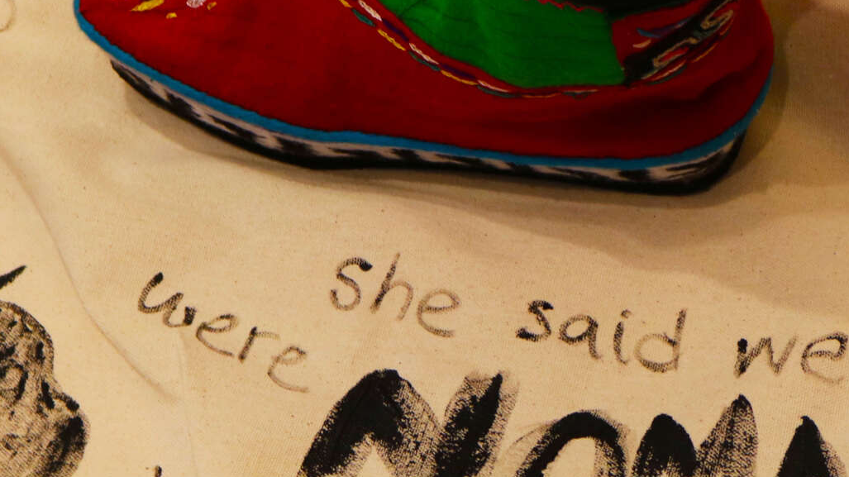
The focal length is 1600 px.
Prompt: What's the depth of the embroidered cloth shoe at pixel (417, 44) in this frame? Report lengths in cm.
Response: approx. 56.7cm

